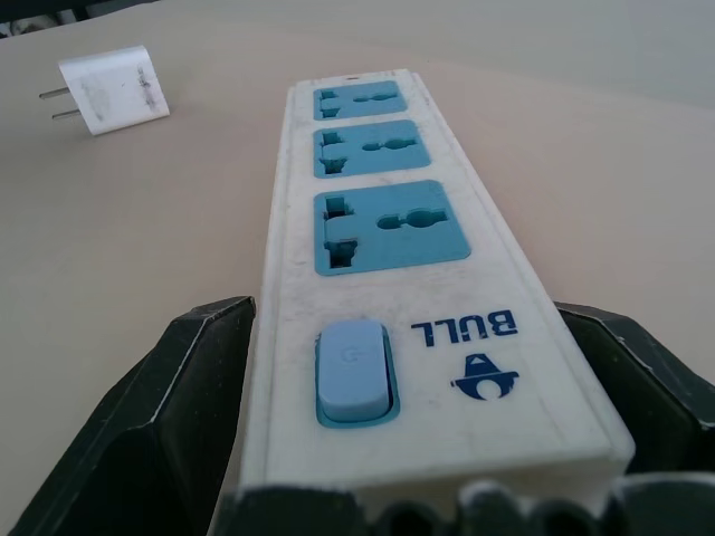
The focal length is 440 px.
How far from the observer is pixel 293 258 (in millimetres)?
96

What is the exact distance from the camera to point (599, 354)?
0.247ft

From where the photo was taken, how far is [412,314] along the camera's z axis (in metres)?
0.080

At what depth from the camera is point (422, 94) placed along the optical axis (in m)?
0.157

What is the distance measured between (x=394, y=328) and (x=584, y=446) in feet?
0.109

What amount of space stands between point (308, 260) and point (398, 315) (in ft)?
0.082

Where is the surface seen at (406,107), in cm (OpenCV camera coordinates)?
(1.9, -5.4, 15.0)

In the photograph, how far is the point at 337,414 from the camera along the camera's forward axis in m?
0.066

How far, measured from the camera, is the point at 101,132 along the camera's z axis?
0.247m

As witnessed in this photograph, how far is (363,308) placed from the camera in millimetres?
82

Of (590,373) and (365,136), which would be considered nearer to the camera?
(590,373)

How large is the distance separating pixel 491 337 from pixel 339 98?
117 millimetres

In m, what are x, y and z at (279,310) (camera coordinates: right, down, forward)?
(-0.014, 0.008, 0.084)

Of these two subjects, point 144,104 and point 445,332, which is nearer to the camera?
point 445,332

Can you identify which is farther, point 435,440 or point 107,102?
point 107,102

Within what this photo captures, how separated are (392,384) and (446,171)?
0.066 meters

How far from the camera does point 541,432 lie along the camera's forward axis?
6.3cm
